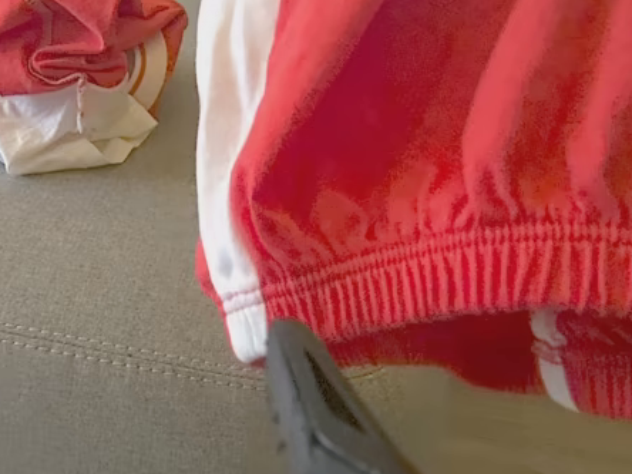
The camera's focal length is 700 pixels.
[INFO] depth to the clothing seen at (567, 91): 6.2 in
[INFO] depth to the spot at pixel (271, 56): 6.7 in
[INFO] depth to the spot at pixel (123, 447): 13.9 in
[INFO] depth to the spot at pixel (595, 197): 5.9 in
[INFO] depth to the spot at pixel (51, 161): 16.0 in
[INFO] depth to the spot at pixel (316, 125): 6.5 in
